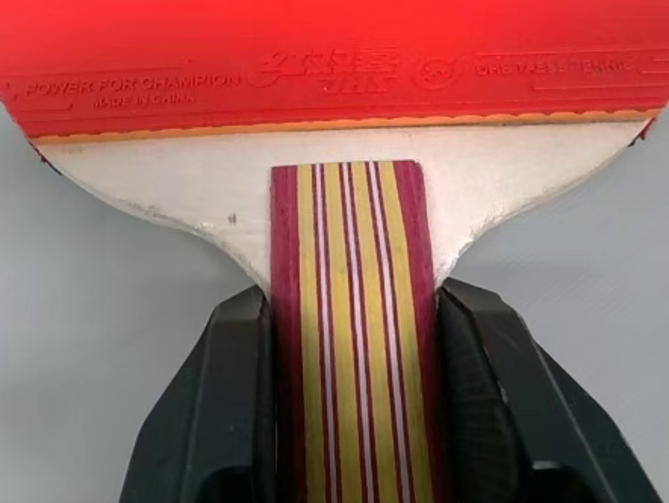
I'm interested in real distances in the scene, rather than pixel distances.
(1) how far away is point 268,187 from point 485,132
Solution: about 3.8 cm
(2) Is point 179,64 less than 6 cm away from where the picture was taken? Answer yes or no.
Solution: no
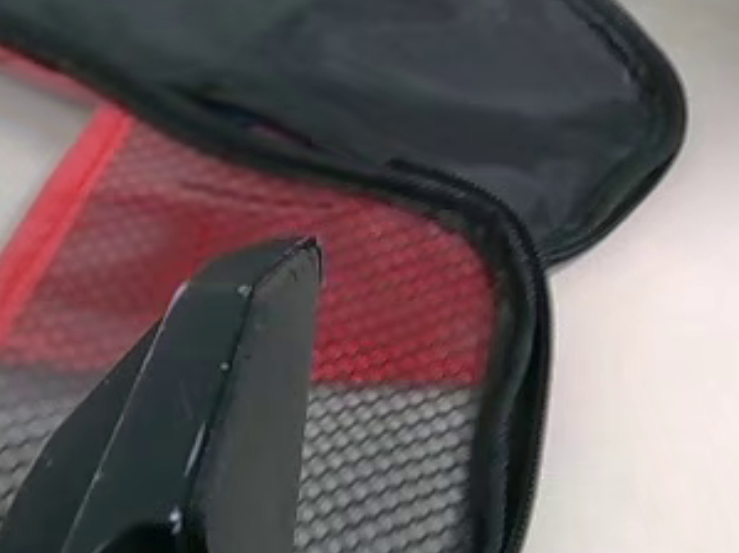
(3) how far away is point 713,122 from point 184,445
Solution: about 27.7 cm
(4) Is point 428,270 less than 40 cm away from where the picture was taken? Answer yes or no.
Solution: yes
